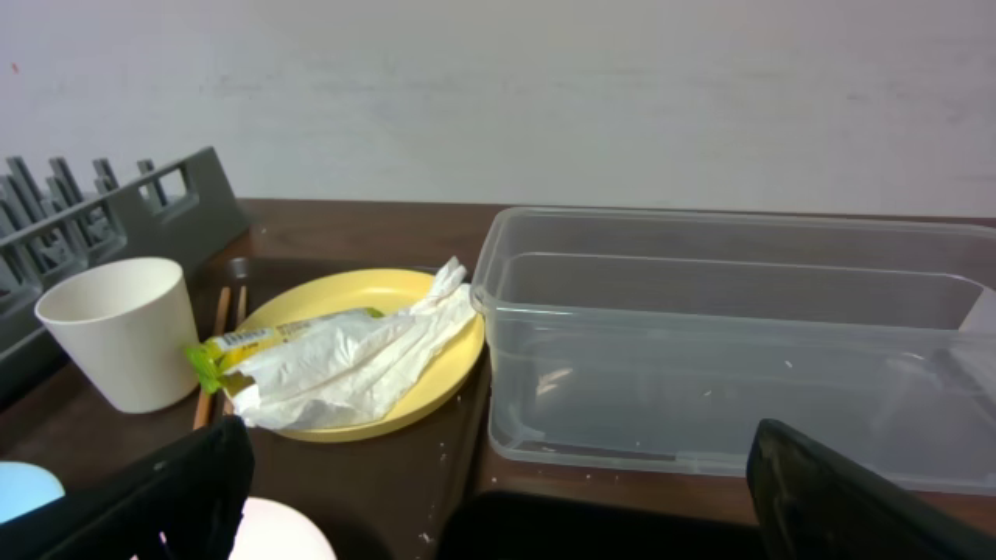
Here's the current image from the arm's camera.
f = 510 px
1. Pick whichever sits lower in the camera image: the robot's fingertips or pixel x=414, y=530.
Pixel x=414, y=530.
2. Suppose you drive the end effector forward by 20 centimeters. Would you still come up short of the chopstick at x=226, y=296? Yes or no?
Yes.
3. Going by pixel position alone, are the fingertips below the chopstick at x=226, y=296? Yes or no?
Yes.
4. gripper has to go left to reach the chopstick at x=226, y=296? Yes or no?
Yes.
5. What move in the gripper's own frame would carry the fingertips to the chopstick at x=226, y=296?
Left 23.8 centimeters, then down 12.8 centimeters, then forward 32.4 centimeters.
